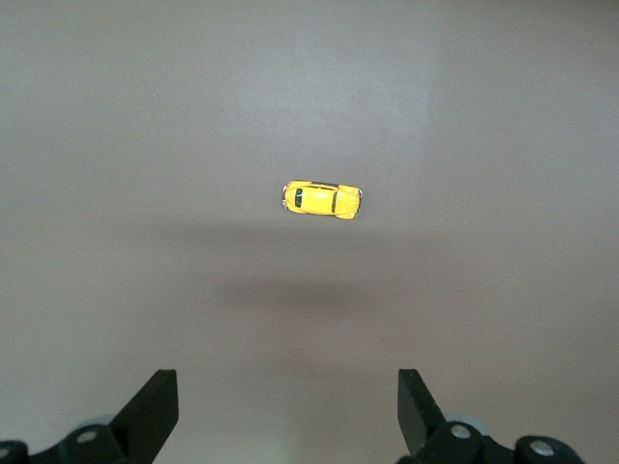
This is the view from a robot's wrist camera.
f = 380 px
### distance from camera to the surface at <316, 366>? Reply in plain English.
Depth: 0.603 metres.

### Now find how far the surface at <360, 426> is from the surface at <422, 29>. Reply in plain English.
Around 0.618 metres, point to point.

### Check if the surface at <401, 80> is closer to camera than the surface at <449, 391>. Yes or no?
yes

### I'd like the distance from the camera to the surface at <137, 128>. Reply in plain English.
Approximately 0.525 metres.

